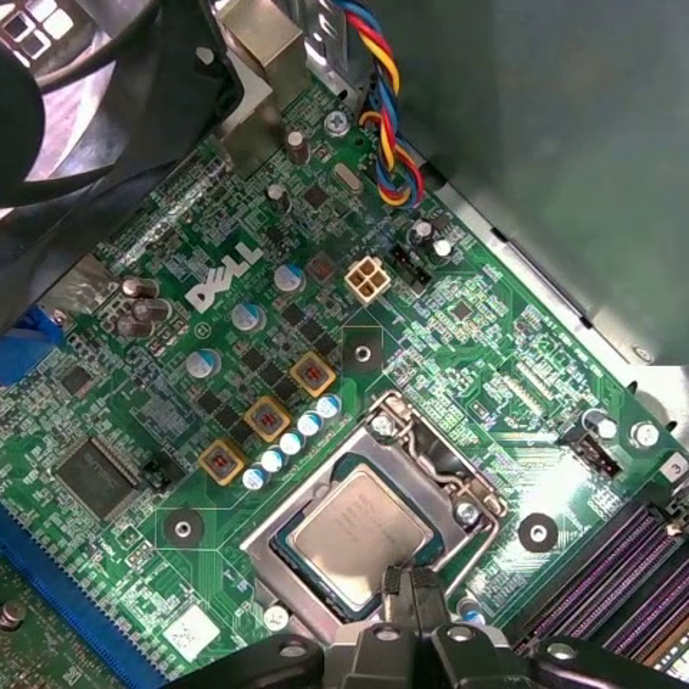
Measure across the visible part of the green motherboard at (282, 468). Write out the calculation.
True size ≈ 16.0 cm
Endpoints: (122, 632), (493, 255)
Size in pixels = √((493 − 122)² + (632 − 255)²) = 529 px
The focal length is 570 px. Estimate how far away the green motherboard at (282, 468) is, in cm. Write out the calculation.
Depth = focal length × true size ÷ size in pixels = 570 × 16.0 ÷ 529 = 17.2 cm
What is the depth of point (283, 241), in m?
0.173
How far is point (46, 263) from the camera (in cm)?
11.9
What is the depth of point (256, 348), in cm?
17.2
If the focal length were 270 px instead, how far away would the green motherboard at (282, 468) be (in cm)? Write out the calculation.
Depth = focal length × true size ÷ size in pixels = 270 × 16.0 ÷ 529 = 8.2 cm
